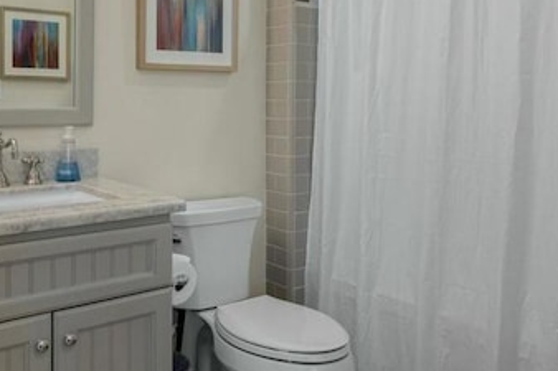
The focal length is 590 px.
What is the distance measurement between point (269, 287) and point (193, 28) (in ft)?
3.80

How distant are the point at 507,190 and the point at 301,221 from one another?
922 millimetres

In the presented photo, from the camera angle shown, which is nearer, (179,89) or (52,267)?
(52,267)

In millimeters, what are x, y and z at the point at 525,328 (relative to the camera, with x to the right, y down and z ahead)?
(716, 412, 1856)

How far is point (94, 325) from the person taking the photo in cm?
144

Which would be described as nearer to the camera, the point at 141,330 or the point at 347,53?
the point at 141,330

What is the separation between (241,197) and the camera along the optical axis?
247cm

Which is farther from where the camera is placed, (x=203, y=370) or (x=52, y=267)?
(x=203, y=370)

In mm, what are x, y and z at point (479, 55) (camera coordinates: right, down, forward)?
(632, -417, 1897)

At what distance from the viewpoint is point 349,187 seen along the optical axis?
232 cm

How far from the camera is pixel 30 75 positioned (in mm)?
1840

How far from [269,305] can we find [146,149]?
2.35 ft

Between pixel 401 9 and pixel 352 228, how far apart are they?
84 centimetres

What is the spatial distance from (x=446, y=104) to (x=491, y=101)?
157mm

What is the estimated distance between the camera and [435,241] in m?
2.05

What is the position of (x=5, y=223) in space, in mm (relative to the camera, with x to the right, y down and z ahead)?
(-596, 83, 1251)

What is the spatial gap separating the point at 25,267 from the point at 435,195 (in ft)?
4.33

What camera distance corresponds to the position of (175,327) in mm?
2203

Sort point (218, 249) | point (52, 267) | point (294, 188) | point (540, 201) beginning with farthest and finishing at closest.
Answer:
point (294, 188) → point (218, 249) → point (540, 201) → point (52, 267)

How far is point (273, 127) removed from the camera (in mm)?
2517

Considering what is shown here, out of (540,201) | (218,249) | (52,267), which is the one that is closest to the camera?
(52,267)

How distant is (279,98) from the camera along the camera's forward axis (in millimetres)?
2473

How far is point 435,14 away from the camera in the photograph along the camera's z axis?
1.98 metres
